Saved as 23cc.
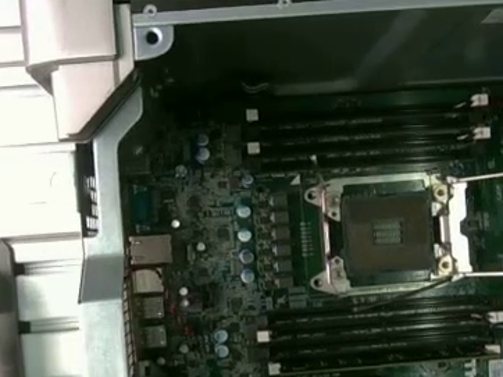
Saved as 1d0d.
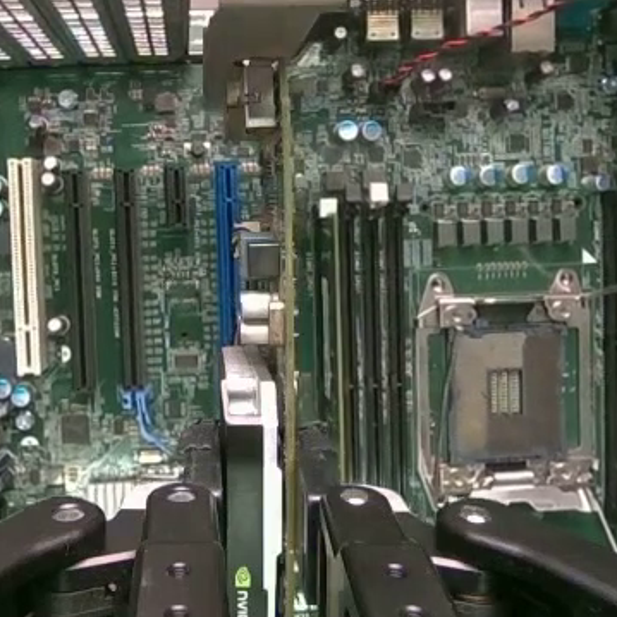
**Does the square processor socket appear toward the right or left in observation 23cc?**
Right

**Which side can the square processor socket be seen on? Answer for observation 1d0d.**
Right

